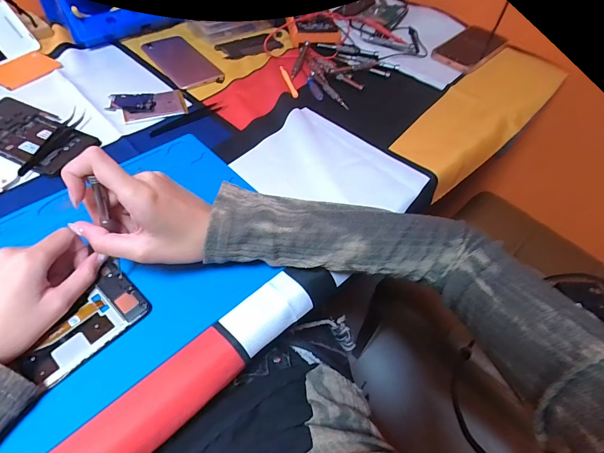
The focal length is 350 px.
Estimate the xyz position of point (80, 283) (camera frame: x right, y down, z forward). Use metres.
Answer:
(-0.184, 0.047, 0.290)

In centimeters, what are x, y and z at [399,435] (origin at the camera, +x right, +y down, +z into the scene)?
(25.2, 54.4, 90.9)

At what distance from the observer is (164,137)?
44.0 centimetres

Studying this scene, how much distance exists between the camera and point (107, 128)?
443mm

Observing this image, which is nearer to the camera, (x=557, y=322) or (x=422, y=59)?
(x=557, y=322)

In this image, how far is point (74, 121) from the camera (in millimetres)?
439

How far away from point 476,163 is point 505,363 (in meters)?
0.311

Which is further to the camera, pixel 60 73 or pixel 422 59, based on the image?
pixel 422 59

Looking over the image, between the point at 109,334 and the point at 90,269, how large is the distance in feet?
0.191

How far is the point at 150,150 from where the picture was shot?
0.425 meters

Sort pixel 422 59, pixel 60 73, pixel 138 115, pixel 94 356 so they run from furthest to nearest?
pixel 422 59, pixel 60 73, pixel 138 115, pixel 94 356

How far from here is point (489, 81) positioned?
1.885 ft

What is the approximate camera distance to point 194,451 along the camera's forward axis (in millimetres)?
303

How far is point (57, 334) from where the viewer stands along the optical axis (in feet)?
0.928

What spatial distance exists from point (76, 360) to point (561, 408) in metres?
0.334

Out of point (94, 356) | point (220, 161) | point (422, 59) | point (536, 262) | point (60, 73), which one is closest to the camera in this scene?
point (94, 356)

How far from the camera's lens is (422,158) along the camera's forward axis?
1.506 ft

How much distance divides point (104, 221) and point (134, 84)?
32.1cm

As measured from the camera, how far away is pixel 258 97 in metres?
0.500

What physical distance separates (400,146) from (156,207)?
13.24 inches

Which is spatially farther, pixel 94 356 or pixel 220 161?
pixel 220 161

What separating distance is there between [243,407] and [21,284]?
209 mm

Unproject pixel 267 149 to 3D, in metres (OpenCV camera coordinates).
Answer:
(-0.044, -0.097, 0.440)
